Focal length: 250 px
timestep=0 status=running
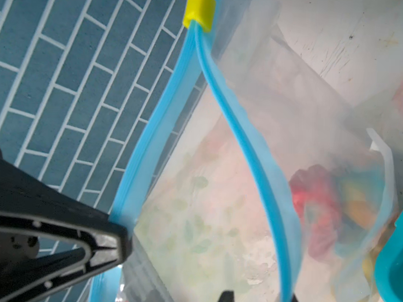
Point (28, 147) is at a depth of five hundred twenty-seven millimetres.
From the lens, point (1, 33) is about four hundred forty-two millimetres away.
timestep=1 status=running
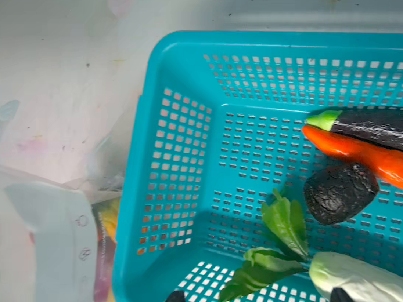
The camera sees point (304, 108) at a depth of two hundred eighty-five millimetres.
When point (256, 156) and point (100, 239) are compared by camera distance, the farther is point (256, 156).
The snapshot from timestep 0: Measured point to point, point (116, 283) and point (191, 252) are four hundred forty-six millimetres apart.
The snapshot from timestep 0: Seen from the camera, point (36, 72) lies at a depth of four hundred eighty-two millimetres.
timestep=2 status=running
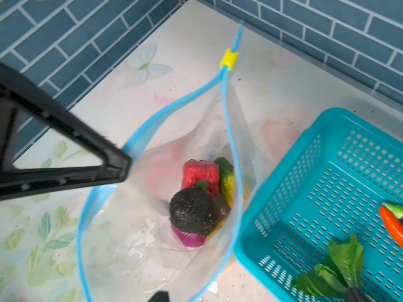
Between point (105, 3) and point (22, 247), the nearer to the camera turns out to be point (22, 247).
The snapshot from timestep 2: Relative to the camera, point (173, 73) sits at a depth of six hundred twelve millimetres.
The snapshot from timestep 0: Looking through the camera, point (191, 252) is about five hundred twenty-two millimetres away.
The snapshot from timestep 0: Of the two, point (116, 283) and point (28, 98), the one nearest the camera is point (116, 283).
